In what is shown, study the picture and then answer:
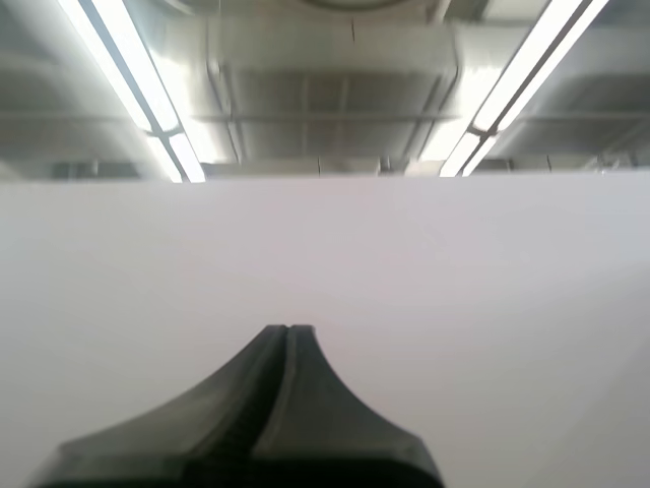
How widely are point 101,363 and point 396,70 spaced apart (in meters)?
2.025

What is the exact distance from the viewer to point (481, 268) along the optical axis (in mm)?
621

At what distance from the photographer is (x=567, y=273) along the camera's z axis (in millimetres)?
629

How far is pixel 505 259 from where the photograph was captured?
24.76 inches

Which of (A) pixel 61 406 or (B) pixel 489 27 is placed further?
(B) pixel 489 27

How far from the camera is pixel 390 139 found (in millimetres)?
2716

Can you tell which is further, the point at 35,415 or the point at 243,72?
the point at 243,72

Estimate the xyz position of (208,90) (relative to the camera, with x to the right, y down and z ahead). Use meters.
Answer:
(-0.688, -0.846, 2.190)

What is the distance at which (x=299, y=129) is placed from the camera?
256.3 centimetres

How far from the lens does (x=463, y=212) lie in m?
0.651

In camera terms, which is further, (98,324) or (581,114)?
(581,114)

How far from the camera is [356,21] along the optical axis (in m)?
1.637

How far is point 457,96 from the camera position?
230.7 cm

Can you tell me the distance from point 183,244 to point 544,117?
264.1cm

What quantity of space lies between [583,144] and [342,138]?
180.7cm

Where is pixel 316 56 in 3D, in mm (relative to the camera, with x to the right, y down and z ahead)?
(-83, -977, 2061)

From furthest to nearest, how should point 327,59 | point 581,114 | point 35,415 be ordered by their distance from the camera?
point 581,114, point 327,59, point 35,415

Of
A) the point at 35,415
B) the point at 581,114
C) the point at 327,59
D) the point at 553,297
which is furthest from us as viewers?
the point at 581,114

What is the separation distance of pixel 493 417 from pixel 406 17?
2.221 metres

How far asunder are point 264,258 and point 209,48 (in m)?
1.842

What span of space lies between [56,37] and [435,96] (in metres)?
1.937

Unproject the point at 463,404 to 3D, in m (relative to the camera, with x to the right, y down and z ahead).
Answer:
(0.186, 0.228, 0.556)

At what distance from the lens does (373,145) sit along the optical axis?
2.802 meters
